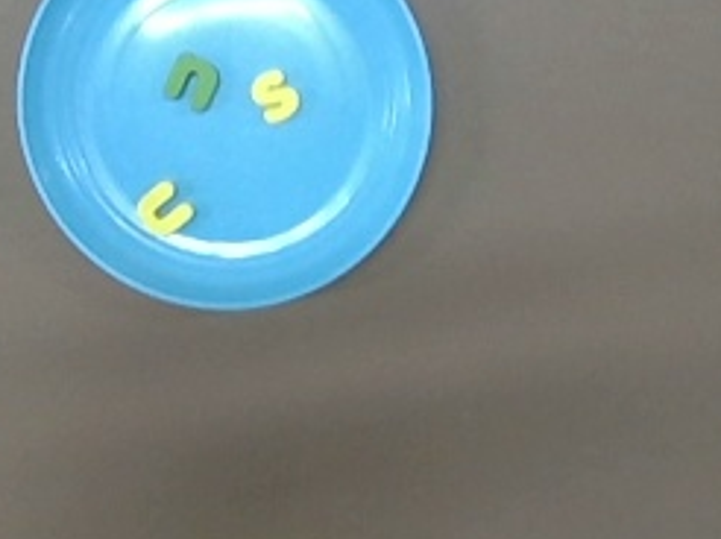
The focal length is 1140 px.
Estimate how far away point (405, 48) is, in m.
0.54
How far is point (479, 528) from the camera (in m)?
0.59
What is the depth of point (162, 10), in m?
0.55
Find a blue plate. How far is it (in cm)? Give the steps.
Position in the image: (221, 86)
Edge pixels: (19, 102), (429, 102)
Span in pixels = 429 - 19 = 410 px
Real span ≈ 19.6 cm
Distance from the camera = focal length × real span / span in pixels = 1140 × 19.6 / 410 = 54.5 cm
